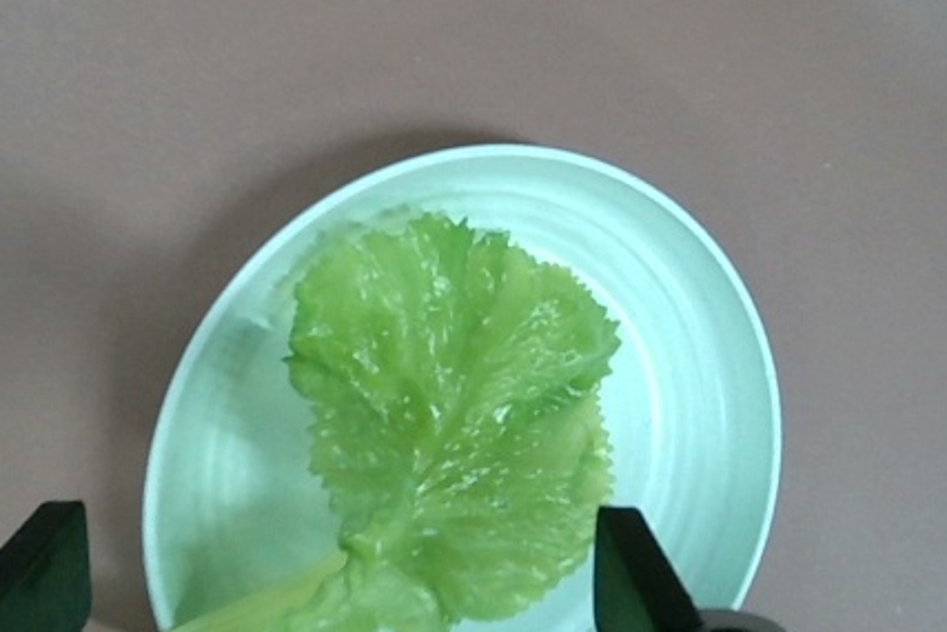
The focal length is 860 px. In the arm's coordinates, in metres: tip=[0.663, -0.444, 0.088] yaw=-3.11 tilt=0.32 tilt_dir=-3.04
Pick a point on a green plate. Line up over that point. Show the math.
Green plate: at (238, 517)
Going straight down, the gripper lands at: (264, 427)
Gap right in the picture ≈ -0.009 m
Gap up in the picture ≈ -0.025 m
Picture right, in the arm's axes = (cos(yaw), sin(yaw)) = (cos(-3.11), sin(-3.11)) = (-1.000, -0.032)
Picture up, in the arm's axes = (-sin(yaw), cos(yaw)) = (0.032, -1.000)
Move = gap right · picture right + gap up · picture up = -0.009 · (-1.000, -0.032) + (-0.025) · (0.032, -1.000) = (0.008, 0.025) m
New position = tip + move = (0.663, -0.444) + (0.008, 0.025) = (0.671, -0.419) m
Distance to move = √(0.008² + 0.025²) = 0.026 m
Lined up before the move (within 0.02 m)? 0.026 ≥ 0.02, so no
